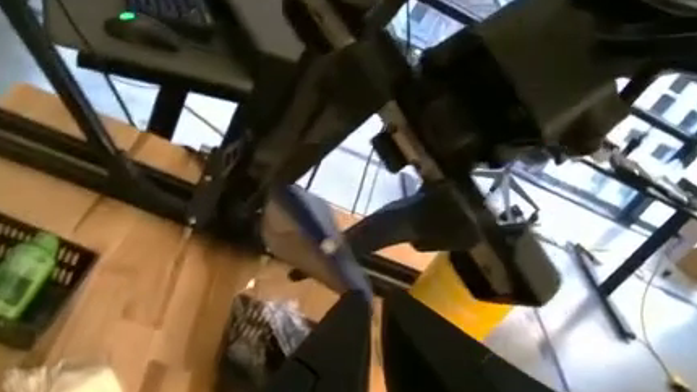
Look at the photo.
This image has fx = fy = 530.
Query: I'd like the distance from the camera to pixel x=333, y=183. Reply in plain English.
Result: Judging by eye, pixel x=333, y=183 is 2.83 m from the camera.
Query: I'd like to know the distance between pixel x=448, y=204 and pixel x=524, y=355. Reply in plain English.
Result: Going straight from pixel x=448, y=204 to pixel x=524, y=355 covers 2.42 m.
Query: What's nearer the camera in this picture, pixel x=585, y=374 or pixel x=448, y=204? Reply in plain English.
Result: Out of pixel x=585, y=374 and pixel x=448, y=204, closest to the camera is pixel x=448, y=204.
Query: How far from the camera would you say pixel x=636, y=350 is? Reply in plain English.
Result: In camera coordinates, pixel x=636, y=350 has a depth of 2.94 m.
